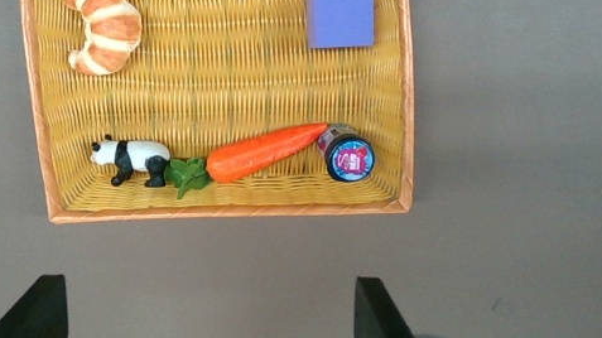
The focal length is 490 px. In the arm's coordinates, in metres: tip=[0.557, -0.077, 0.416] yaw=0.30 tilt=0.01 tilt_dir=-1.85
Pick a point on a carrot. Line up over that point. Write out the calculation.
Carrot: at (239, 159)
Going straight down, the gripper lands at: (235, 140)
Error right in the picture ≈ 0.005 m
Error up in the picture ≈ -0.019 m
Picture right, in the arm's axes = (cos(yaw), sin(yaw)) = (cos(0.30), sin(0.30)) = (0.955, 0.296)
Picture up, in the arm's axes = (-sin(yaw), cos(yaw)) = (-0.296, 0.955)
Move = error right * picture right + error up * picture up = 0.005 * (0.955, 0.296) + (-0.019) * (-0.296, 0.955) = (0.010, -0.017) m
Goal = tip + move = (0.557, -0.077) + (0.010, -0.017) = (0.567, -0.094) m
Distance to move = sqrt(0.010^2 + (-0.017)^2) = 0.01972 m
Lined up to begin with (within 0.02 m)? 0.01972 < 0.02, so yes
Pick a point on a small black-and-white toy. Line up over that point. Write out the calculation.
Small black-and-white toy: at (149, 157)
Going straight down, the gripper lands at: (235, 140)
Error right in the picture ≈ -0.096 m
Error up in the picture ≈ -0.014 m
Picture right, in the arm's axes = (cos(yaw), sin(yaw)) = (cos(0.30), sin(0.30)) = (0.955, 0.296)
Picture up, in the arm's axes = (-sin(yaw), cos(yaw)) = (-0.296, 0.955)
Move = error right * picture right + error up * picture up = -0.096 * (0.955, 0.296) + (-0.014) * (-0.296, 0.955) = (-0.088, -0.042) m
Goal = tip + move = (0.557, -0.077) + (-0.088, -0.042) = (0.469, -0.119) m
Distance to move = sqrt((-0.088)^2 + (-0.042)^2) = 0.098 m
Lined up to begin with (within 0.02 m)? 0.098 >= 0.02, so no
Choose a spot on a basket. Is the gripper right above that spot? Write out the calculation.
Basket: at (225, 71)
Going straight down, the gripper lands at: (235, 140)
Error right in the picture ≈ -0.010 m
Error up in the picture ≈ 0.080 m
Picture right, in the arm's axes = (cos(yaw), sin(yaw)) = (cos(0.30), sin(0.30)) = (0.955, 0.296)
Picture up, in the arm's axes = (-sin(yaw), cos(yaw)) = (-0.296, 0.955)
Move = error right * picture right + error up * picture up = -0.010 * (0.955, 0.296) + 0.080 * (-0.296, 0.955) = (-0.033, 0.073) m
Goal = tip + move = (0.557, -0.077) + (-0.033, 0.073) = (0.524, -0.004) m
Distance to move = sqrt((-0.033)^2 + 0.073^2) = 0.080 m
Lined up (within 0.02 m)? 0.080 >= 0.02, so no
